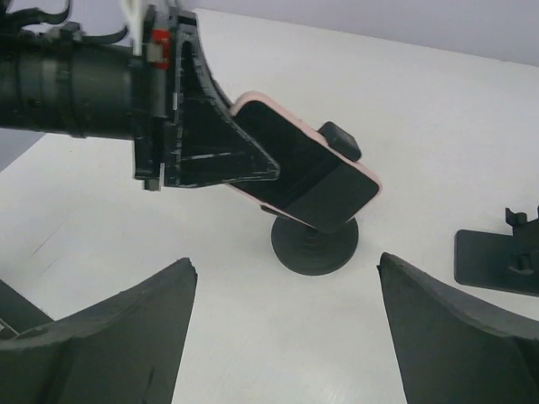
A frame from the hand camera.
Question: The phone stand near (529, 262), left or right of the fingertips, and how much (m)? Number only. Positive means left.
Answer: -0.238

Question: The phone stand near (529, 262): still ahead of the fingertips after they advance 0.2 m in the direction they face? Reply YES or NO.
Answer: NO

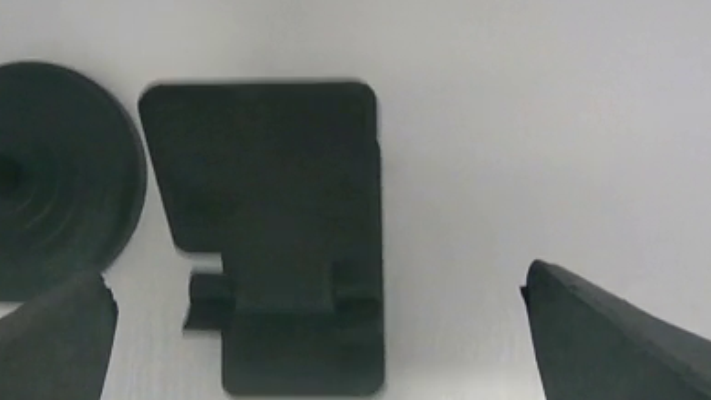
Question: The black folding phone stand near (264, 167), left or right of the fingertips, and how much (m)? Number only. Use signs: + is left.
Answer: 0.017

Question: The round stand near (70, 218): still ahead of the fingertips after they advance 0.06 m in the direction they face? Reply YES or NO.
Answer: YES

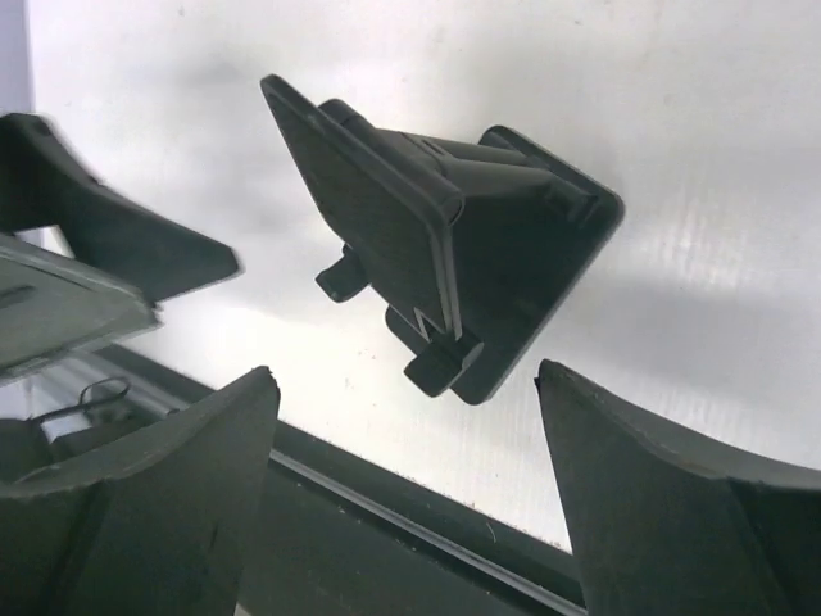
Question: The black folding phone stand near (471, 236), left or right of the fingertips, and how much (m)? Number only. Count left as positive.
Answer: -0.028

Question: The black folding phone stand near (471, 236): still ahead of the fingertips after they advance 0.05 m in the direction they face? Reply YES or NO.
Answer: YES

